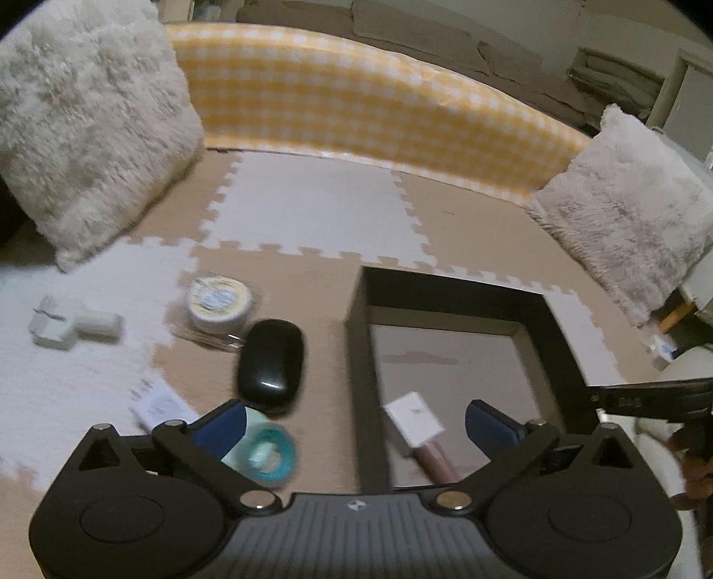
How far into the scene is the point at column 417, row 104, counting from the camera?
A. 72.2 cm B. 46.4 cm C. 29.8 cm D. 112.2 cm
B. 46.4 cm

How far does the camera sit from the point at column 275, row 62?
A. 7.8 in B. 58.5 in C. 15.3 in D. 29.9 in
C. 15.3 in

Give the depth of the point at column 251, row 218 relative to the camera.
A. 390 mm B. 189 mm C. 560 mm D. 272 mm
A. 390 mm

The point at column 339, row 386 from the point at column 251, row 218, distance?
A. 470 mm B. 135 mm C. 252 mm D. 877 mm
C. 252 mm

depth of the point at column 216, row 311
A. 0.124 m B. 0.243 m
B. 0.243 m

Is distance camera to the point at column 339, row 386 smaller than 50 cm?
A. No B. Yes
B. Yes

